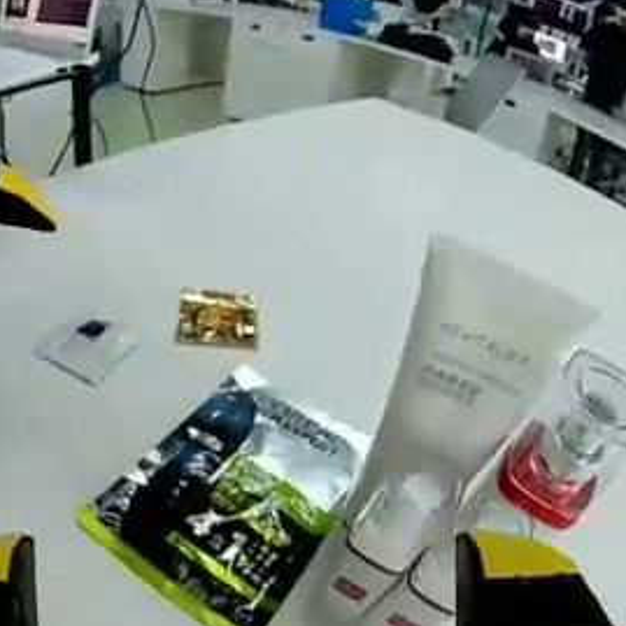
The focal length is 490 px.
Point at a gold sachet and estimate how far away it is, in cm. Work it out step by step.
Pixel: (212, 317)
Opposite edges: (179, 316), (257, 322)
Size in the image = √((257 − 179)² + (322 − 316)²) = 78 px
Actual size ≈ 6.4 cm
Depth = focal length × actual size ÷ size in the image = 490 × 6.4 ÷ 78 = 40.2 cm
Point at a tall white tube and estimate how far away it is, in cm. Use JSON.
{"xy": [464, 371], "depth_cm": 15.5}
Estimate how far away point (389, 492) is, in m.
0.161
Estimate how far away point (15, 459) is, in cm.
27.5
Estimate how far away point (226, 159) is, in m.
0.659
